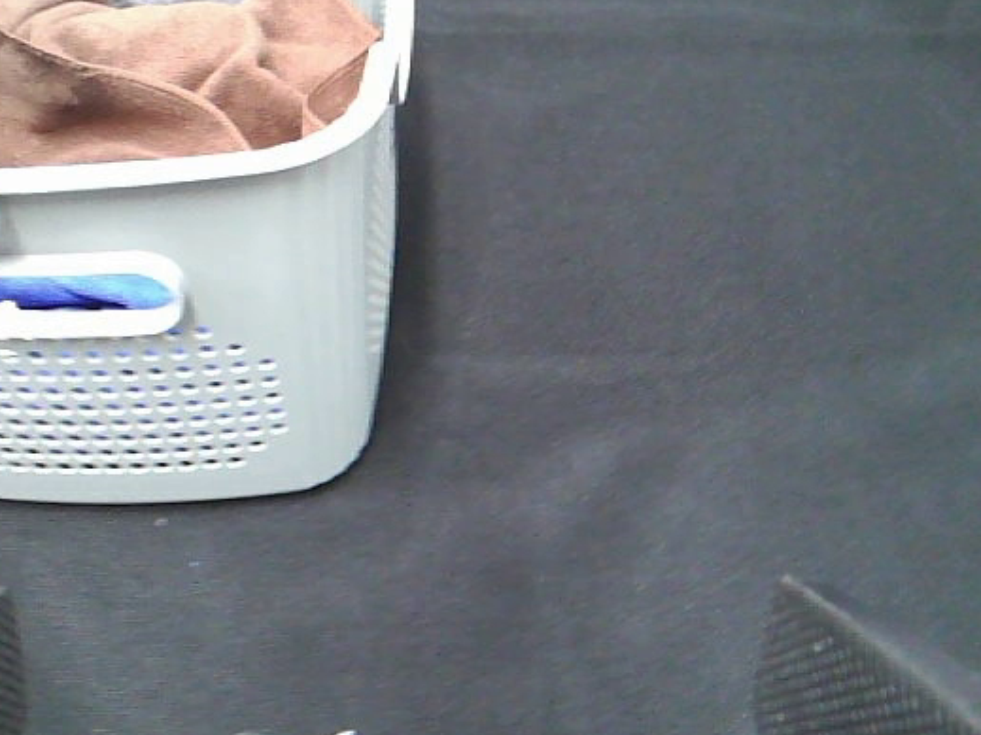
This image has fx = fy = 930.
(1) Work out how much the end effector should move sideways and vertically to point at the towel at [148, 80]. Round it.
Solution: left: 11 cm and up: 6 cm
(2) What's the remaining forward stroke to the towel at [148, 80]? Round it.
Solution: approximately 36 cm
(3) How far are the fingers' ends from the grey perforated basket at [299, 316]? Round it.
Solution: approximately 23 cm
